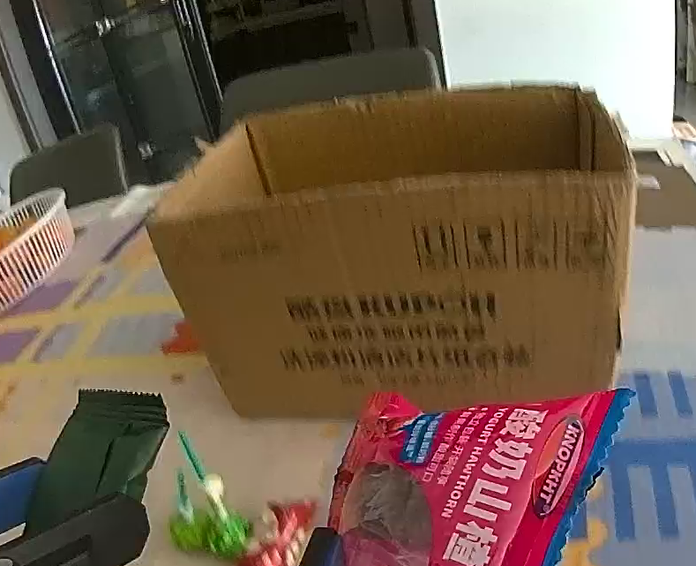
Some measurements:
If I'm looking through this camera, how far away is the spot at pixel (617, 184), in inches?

7.6 in

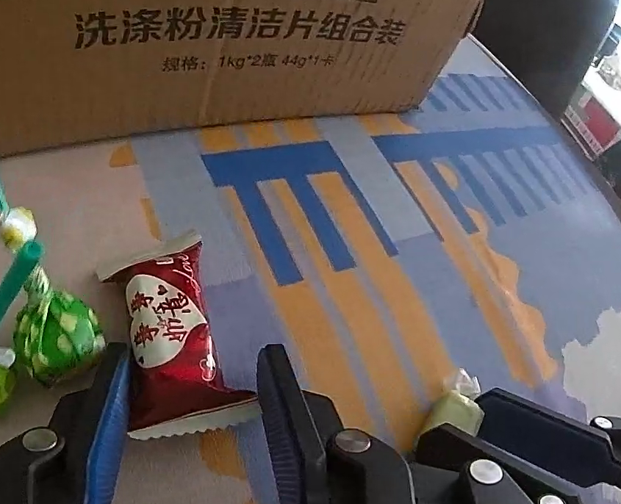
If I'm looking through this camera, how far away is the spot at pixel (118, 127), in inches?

6.2 in

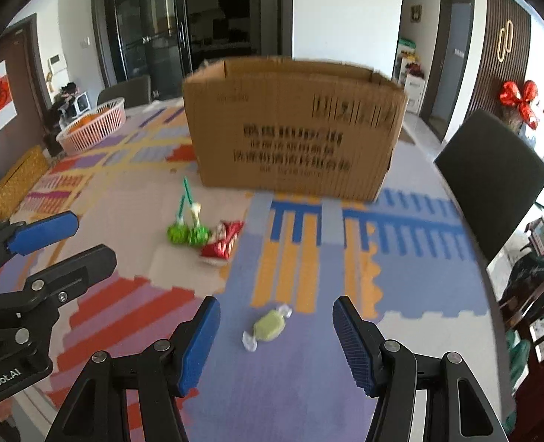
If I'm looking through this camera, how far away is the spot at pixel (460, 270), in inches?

8.1 in

